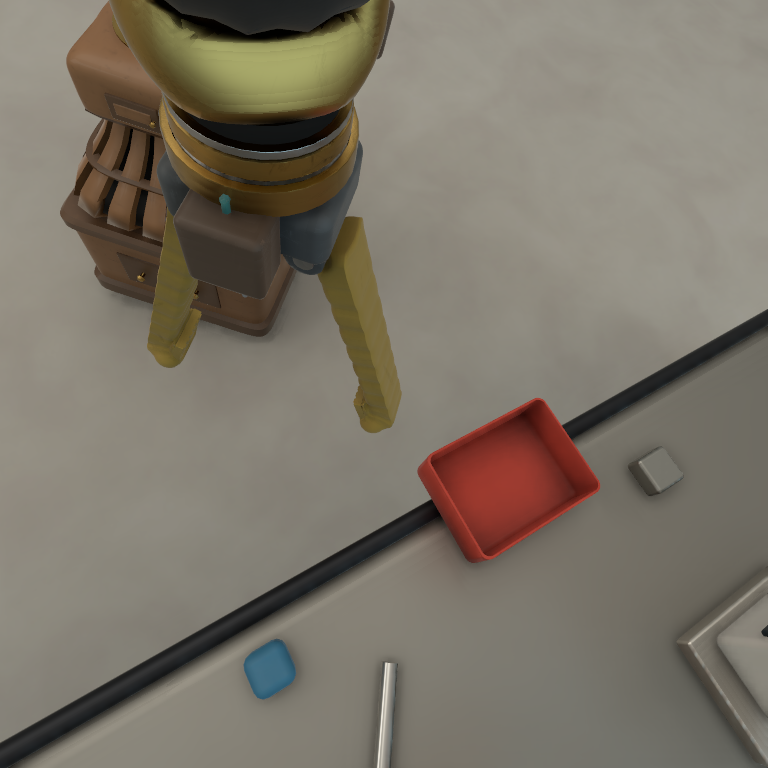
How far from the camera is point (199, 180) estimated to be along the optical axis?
6.84 inches

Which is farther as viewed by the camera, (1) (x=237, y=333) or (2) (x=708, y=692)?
(1) (x=237, y=333)

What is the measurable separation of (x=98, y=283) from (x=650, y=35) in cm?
271.2

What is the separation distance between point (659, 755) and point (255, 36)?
0.673m

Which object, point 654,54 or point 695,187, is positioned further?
point 654,54

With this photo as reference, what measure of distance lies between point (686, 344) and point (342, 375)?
1.208 m

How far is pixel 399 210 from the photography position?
1830mm

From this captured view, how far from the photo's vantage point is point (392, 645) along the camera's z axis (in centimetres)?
51.7

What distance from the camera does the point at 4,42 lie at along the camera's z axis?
1840 mm

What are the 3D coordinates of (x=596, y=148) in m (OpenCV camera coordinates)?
(0.869, -0.963, 2.120)

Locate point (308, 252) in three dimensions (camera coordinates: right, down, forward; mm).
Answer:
(-30, -52, 206)

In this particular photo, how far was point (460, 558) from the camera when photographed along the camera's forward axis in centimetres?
56.0

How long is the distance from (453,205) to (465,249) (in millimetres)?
193

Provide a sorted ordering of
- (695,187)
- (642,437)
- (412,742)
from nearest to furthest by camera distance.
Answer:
(412,742) < (642,437) < (695,187)

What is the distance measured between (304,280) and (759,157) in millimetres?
2098

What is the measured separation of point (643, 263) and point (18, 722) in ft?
7.387

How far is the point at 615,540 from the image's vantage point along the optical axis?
23.46 inches

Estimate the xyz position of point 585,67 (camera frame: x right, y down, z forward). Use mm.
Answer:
(901, -1415, 2317)

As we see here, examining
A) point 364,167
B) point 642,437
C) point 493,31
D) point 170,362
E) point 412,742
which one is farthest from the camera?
point 493,31

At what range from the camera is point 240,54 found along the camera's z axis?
141mm

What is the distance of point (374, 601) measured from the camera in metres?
0.530

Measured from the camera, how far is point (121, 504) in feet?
4.315
